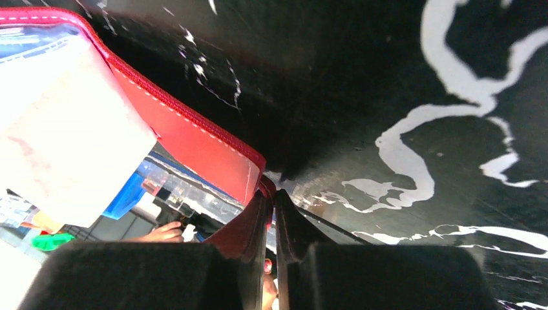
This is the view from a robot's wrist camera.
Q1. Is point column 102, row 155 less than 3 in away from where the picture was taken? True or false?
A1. false

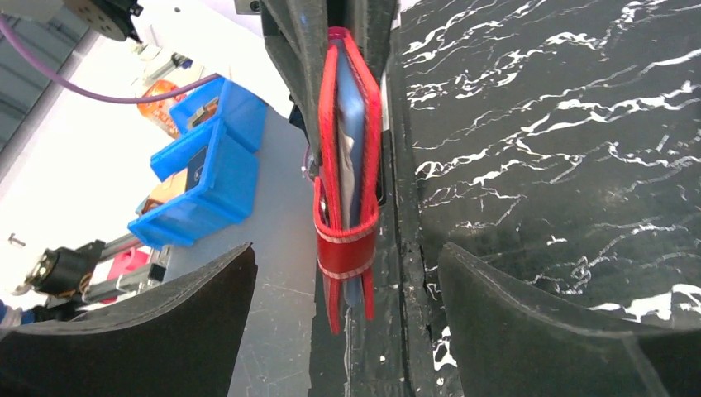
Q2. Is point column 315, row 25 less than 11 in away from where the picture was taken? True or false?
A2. true

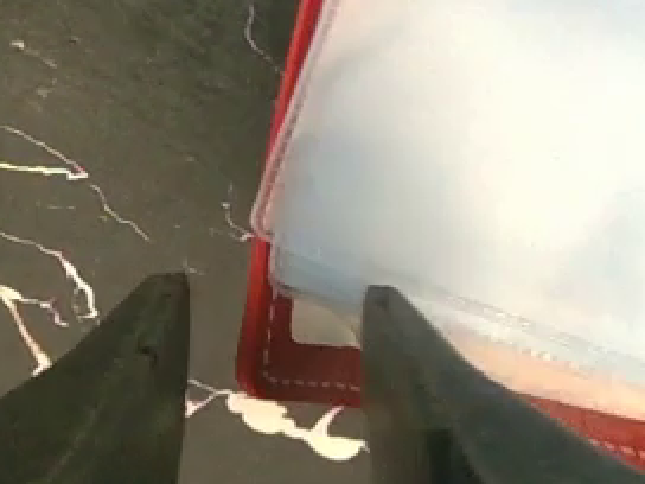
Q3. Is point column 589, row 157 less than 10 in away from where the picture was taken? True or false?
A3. true

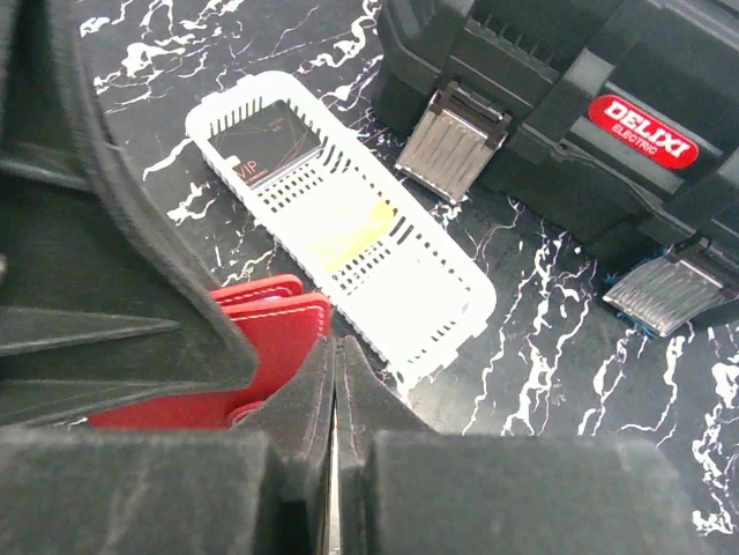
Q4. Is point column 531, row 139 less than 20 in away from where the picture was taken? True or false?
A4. true

